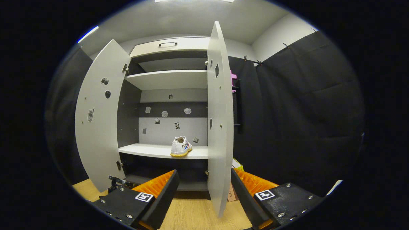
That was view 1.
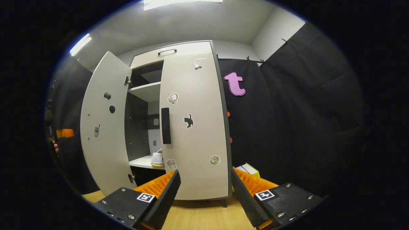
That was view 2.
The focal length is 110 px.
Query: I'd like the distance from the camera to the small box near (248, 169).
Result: The depth is 49.9 cm.
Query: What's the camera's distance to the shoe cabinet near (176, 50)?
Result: Roughly 51.3 cm.
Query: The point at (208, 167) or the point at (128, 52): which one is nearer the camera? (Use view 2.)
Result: Looks like the point at (208, 167).
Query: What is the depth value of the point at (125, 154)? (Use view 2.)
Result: 40.2 cm.
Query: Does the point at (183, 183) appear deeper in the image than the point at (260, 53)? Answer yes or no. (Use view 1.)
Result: No
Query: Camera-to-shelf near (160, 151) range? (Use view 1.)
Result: That's 50.2 cm.
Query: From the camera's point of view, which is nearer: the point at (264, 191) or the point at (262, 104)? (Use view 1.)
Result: The point at (264, 191), I think.
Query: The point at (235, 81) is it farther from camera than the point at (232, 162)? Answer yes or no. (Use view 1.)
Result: Yes
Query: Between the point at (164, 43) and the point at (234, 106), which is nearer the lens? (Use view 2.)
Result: The point at (234, 106) is nearer the lens.
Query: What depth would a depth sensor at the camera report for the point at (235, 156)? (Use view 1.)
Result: The camera is 88.5 cm from the point at (235, 156).
